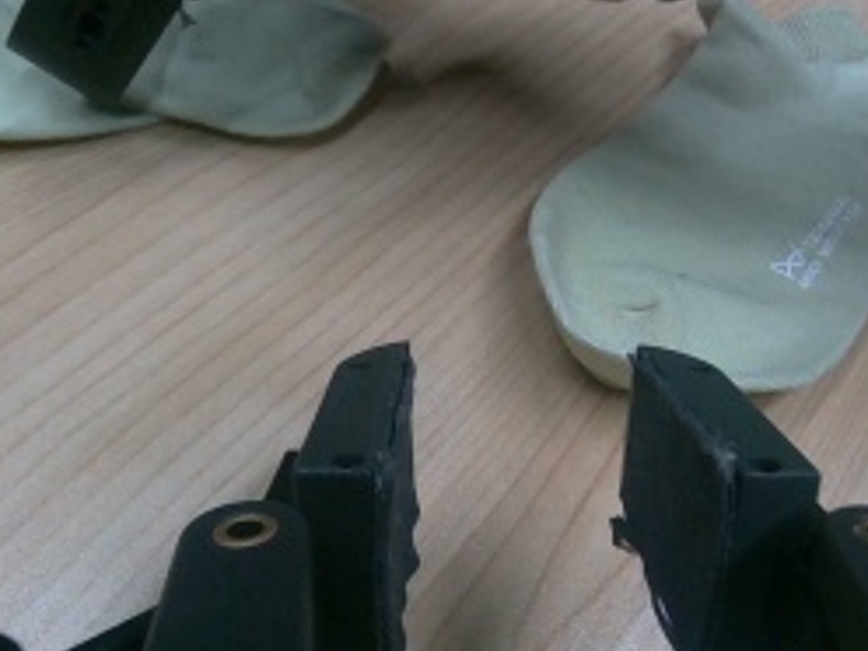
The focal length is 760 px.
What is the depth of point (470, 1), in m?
0.236
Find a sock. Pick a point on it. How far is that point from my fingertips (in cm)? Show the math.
Where the fingertips would meet: pixel (520, 429), depth ≈ 11.2 cm
Sock: pixel (722, 225), depth ≈ 18.7 cm
Forward = object depth − fingertip depth = 18.7 − 11.2 = 7.5 cm
Right of the fingertips ≈ 5.7 cm
Down from the fingertips ≈ -4.6 cm
Total distance = √(forward² + right² + down²) = √(7.5² + 5.7² + (-4.6)²) = 10.5 cm
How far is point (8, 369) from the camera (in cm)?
13.8
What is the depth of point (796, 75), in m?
0.223
